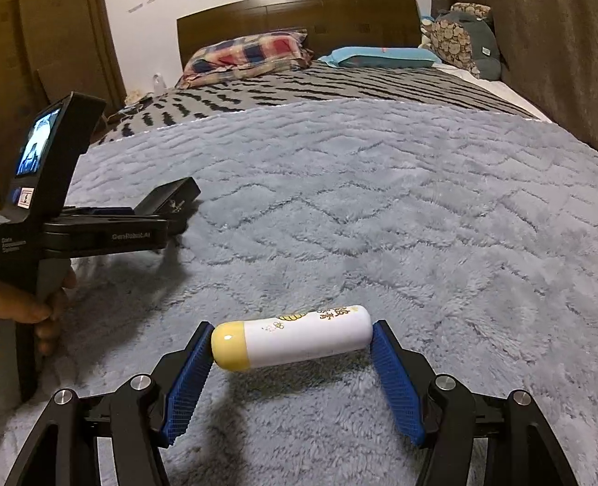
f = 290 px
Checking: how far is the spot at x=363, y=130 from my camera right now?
Approximately 37.6 cm.
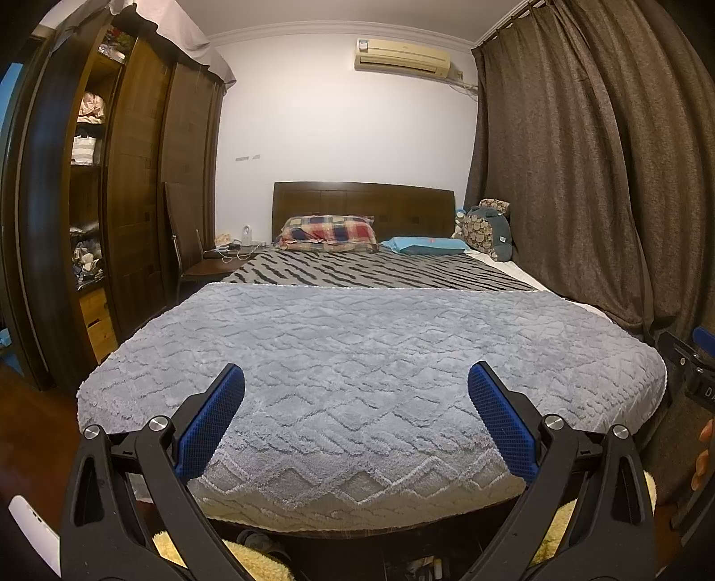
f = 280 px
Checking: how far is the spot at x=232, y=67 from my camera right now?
Approximately 167.8 cm.
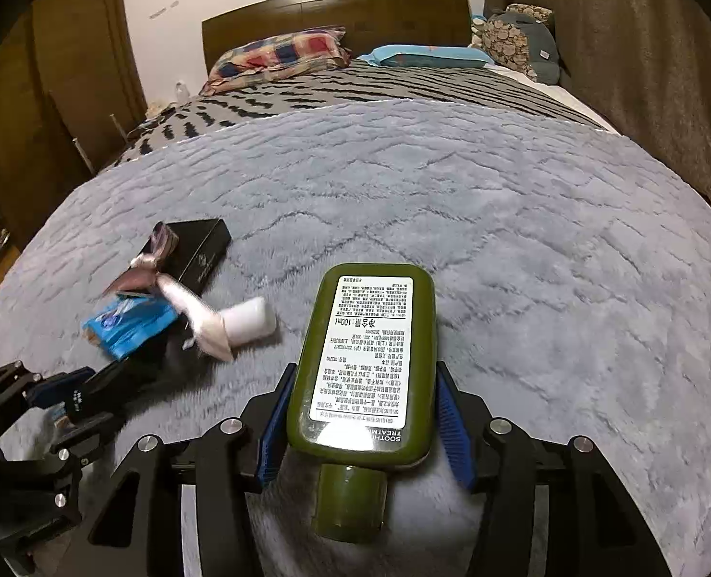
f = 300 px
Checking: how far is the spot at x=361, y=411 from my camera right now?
Approximately 8.3 cm.
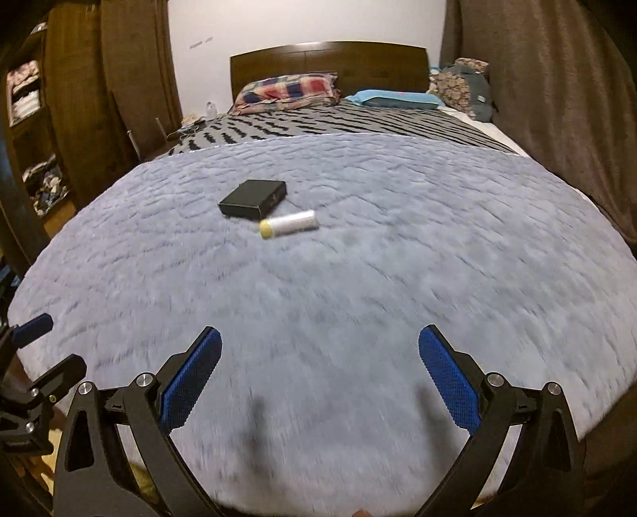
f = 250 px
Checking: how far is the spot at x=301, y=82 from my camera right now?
Approximately 117.2 cm.
